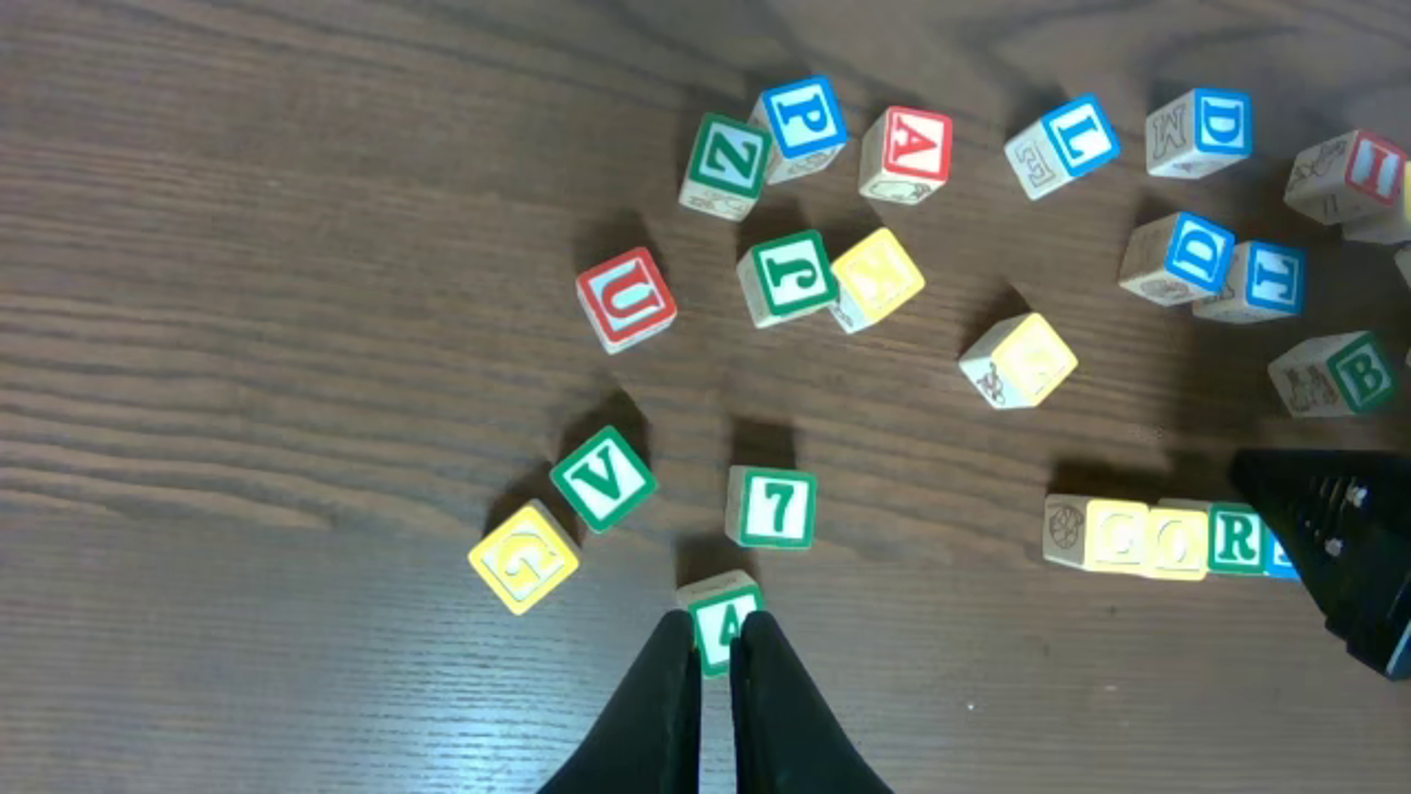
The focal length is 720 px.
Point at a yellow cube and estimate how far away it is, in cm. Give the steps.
Position in the image: (525, 552)
Edges: (492, 586), (561, 527)
Size in the image = sqrt((561 - 492)^2 + (586 - 527)^2) = 91 px
True size: about 3.3 cm
Depth = focal length * true size / size in the image = 720 * 3.3 / 91 = 26.1 cm
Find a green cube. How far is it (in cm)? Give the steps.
Position in the image: (605, 481)
Edges: (578, 448), (629, 511)
Size in the image = sqrt((629 - 578)^2 + (511 - 448)^2) = 81 px
True size: about 3.1 cm
Depth = focal length * true size / size in the image = 720 * 3.1 / 81 = 27.6 cm
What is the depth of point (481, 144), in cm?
30.1
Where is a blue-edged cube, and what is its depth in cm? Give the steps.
Position in the image: (1173, 272)
Edges: (1162, 305), (1192, 215)
Size in the image = sqrt((1192 - 1162)^2 + (305 - 215)^2) = 95 px
True size: about 4.3 cm
Depth = focal length * true size / size in the image = 720 * 4.3 / 95 = 32.6 cm
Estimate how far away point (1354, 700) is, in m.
0.35
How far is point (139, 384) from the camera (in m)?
0.28
